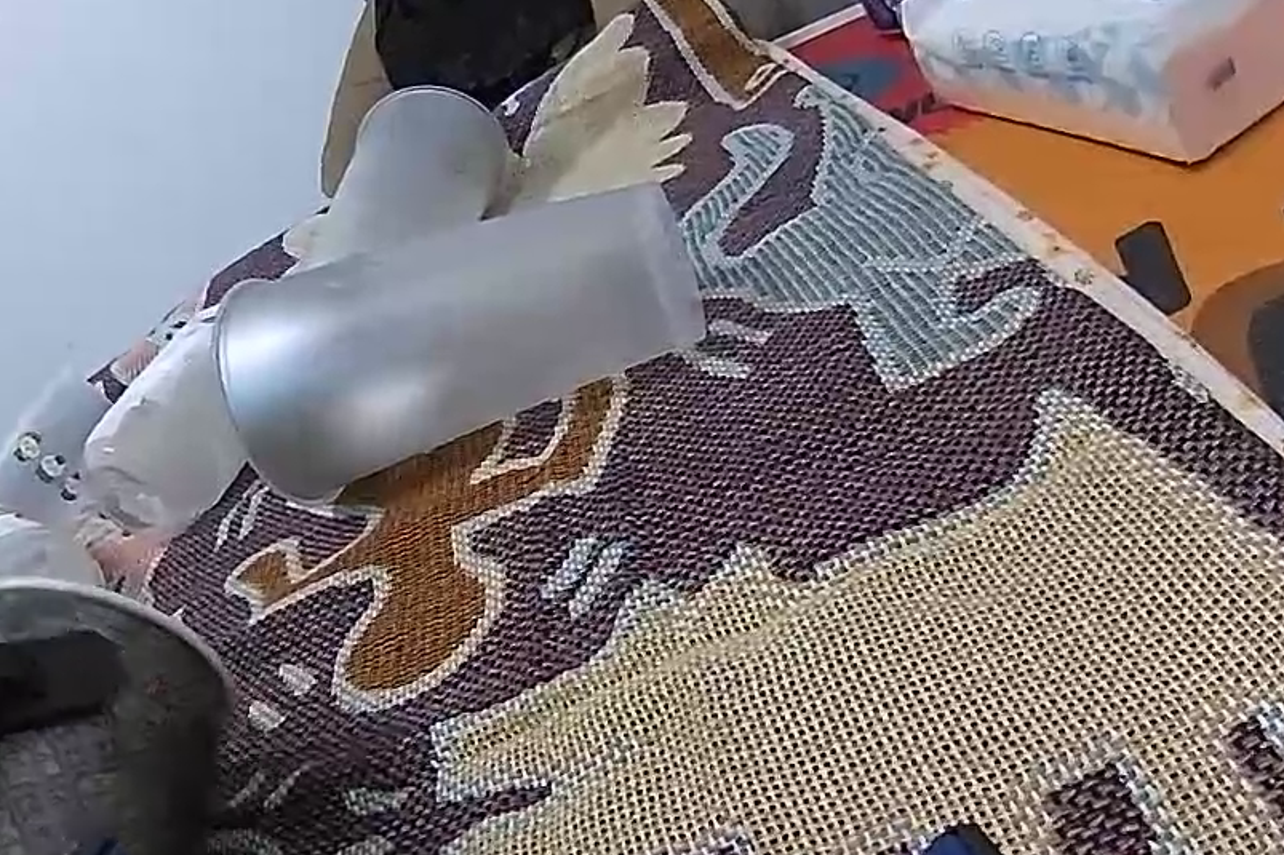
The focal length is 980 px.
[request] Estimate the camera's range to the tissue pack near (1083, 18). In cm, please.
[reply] 24.6 centimetres
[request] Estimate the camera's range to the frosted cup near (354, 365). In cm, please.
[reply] 31.1 centimetres
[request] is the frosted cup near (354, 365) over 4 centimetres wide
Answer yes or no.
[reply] yes
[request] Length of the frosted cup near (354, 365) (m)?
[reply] 0.156 metres
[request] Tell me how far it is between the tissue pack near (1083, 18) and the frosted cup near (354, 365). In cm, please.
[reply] 27.0 centimetres
